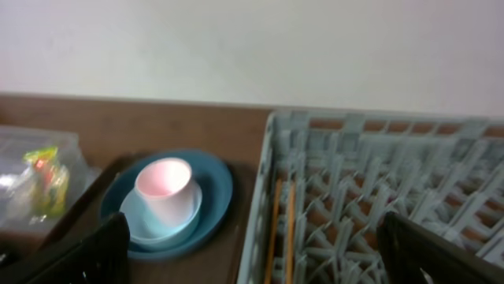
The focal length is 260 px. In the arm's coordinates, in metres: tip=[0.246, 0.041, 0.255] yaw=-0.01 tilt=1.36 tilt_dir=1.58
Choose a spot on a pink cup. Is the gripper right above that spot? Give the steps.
Pink cup: pixel (165, 186)
Going straight down, the gripper lands: below the picture
Gap right in the picture ≈ -0.147 m
Gap up in the picture ≈ 0.214 m
Picture right, in the arm's axes = (cos(yaw), sin(yaw)) = (cos(-0.01), sin(-0.01)) = (1.000, -0.010)
Picture up, in the arm's axes = (-sin(yaw), cos(yaw)) = (0.010, 1.000)
Move = gap right × picture right + gap up × picture up = -0.147 × (1.000, -0.010) + 0.214 × (0.010, 1.000) = (-0.145, 0.215) m
Goal = tip + move = (0.246, 0.041) + (-0.145, 0.215) = (0.101, 0.256) m
Distance to move = √((-0.145)² + 0.215²) = 0.259 m
Lined up (within 0.02 m)? 0.259 ≥ 0.02, so no
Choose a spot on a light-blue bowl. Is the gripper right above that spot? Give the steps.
Light-blue bowl: pixel (142, 219)
Going straight down, the gripper lands: below the picture
Gap right in the picture ≈ -0.191 m
Gap up in the picture ≈ 0.189 m
Picture right, in the arm's axes = (cos(yaw), sin(yaw)) = (cos(-0.01), sin(-0.01)) = (1.000, -0.010)
Picture up, in the arm's axes = (-sin(yaw), cos(yaw)) = (0.010, 1.000)
Move = gap right × picture right + gap up × picture up = -0.191 × (1.000, -0.010) + 0.189 × (0.010, 1.000) = (-0.189, 0.191) m
Goal = tip + move = (0.246, 0.041) + (-0.189, 0.191) = (0.057, 0.232) m
Distance to move = √((-0.189)² + 0.191²) = 0.269 m
Lined up (within 0.02 m)? 0.269 ≥ 0.02, so no
